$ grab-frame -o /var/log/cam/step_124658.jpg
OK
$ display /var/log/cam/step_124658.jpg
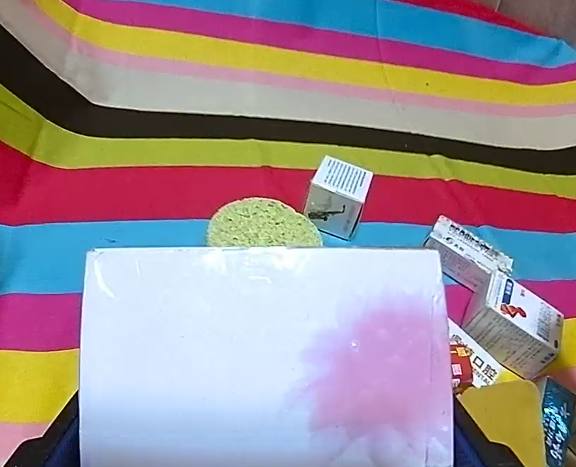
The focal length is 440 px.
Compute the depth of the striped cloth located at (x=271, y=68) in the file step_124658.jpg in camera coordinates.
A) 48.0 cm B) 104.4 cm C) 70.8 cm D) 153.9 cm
A
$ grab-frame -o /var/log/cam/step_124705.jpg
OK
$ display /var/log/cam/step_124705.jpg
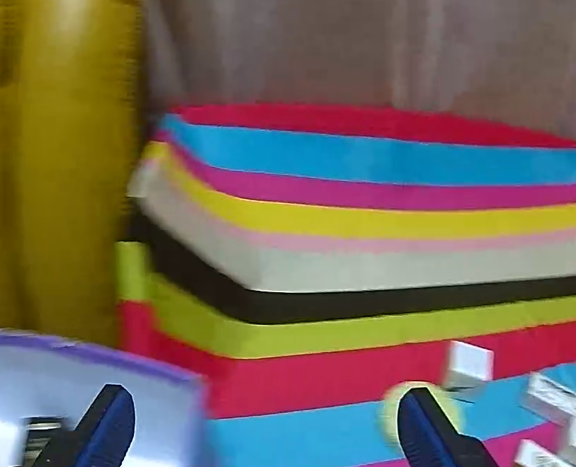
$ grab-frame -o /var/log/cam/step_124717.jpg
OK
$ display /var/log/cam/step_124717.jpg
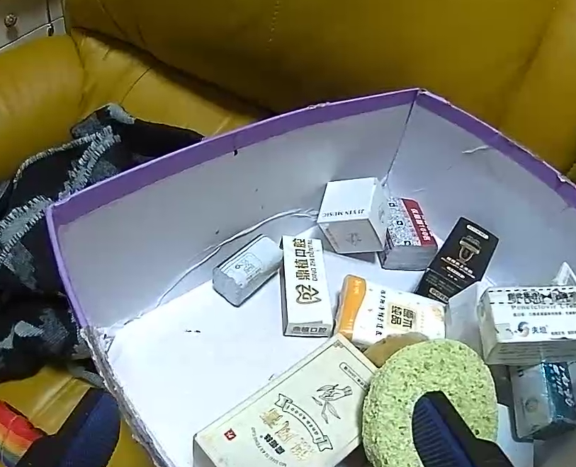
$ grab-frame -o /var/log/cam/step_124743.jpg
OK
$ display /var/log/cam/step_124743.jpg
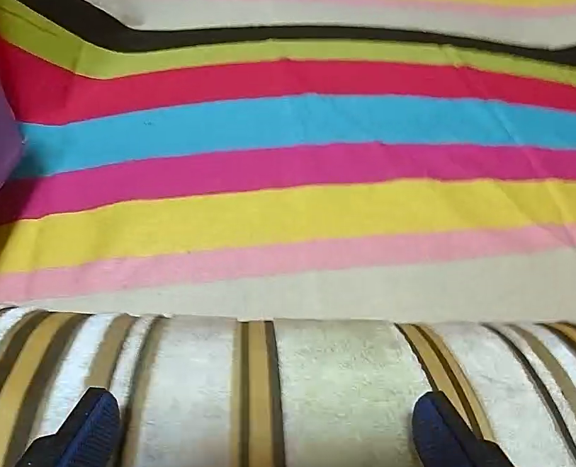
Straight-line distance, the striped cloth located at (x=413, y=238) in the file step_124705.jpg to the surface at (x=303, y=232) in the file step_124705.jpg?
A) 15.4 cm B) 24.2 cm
A
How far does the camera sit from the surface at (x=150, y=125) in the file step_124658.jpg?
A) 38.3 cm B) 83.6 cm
A
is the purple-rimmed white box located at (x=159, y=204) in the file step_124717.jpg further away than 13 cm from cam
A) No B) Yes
B
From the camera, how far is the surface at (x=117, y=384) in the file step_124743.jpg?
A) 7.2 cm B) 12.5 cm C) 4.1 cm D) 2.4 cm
B
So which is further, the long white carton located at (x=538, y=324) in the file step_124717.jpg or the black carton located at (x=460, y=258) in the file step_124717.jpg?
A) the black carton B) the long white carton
A
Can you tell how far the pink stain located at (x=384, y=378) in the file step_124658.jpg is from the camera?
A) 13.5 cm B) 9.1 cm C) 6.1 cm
B
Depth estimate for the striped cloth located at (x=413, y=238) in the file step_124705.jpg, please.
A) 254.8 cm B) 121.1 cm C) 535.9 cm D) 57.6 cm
D
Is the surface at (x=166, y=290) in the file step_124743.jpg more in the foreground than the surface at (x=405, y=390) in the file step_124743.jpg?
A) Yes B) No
B
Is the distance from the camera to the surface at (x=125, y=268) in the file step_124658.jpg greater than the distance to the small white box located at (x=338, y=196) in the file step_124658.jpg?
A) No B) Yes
A
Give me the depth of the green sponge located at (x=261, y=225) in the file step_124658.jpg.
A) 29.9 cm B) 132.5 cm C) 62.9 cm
A
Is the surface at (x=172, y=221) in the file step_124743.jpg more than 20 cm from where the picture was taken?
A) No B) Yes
B
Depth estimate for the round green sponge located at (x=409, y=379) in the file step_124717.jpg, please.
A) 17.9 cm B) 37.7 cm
A
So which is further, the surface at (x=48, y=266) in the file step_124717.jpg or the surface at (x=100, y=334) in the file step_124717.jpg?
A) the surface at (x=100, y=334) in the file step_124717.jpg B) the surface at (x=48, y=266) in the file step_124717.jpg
B
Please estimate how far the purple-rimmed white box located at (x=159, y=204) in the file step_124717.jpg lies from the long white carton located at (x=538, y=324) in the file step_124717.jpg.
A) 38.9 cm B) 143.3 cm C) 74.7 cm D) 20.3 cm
D
